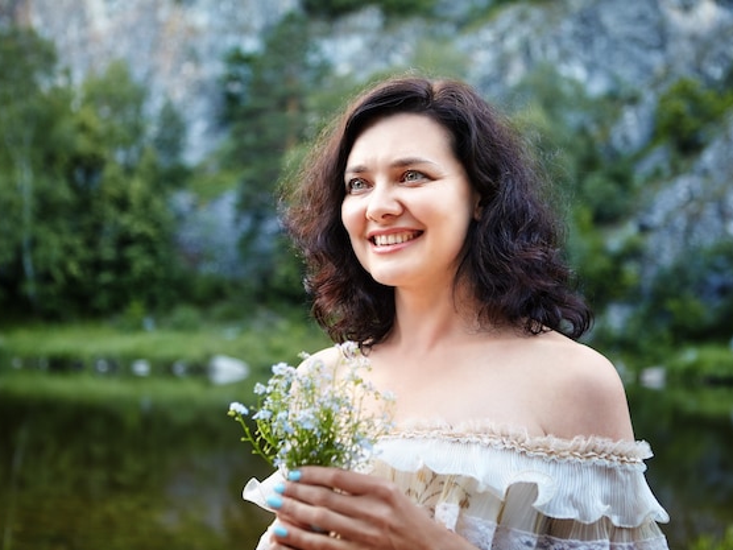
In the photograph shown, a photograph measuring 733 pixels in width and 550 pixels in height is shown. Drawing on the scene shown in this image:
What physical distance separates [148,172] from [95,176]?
1717 millimetres

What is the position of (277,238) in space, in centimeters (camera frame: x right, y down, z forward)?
(-295, -123, 3043)

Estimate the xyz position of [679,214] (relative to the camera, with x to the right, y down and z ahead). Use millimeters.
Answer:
(10361, -2007, 30208)

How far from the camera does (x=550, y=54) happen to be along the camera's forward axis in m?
38.6

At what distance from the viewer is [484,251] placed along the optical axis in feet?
6.29

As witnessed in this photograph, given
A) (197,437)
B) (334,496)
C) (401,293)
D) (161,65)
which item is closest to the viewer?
(334,496)

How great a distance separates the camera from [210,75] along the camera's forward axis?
128 ft

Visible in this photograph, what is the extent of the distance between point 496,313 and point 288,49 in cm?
3325

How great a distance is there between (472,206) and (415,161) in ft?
0.64

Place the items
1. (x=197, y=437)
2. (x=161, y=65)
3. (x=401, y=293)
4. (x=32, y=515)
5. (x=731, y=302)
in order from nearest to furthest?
(x=401, y=293) → (x=32, y=515) → (x=197, y=437) → (x=731, y=302) → (x=161, y=65)

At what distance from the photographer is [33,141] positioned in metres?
27.2

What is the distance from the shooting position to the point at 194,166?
36.7 meters

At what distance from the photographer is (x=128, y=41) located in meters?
40.0

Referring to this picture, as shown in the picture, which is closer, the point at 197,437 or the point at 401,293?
the point at 401,293

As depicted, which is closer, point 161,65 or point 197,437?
point 197,437

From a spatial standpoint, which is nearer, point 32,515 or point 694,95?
point 32,515

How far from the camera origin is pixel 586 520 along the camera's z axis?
1.75 metres

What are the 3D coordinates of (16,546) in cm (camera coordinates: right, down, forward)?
(-273, 212, 716)

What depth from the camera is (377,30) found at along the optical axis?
40.5 meters

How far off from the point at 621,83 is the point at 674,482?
100.0 ft

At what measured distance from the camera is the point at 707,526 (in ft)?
28.6

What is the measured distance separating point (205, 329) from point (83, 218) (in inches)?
235

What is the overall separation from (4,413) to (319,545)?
13351mm
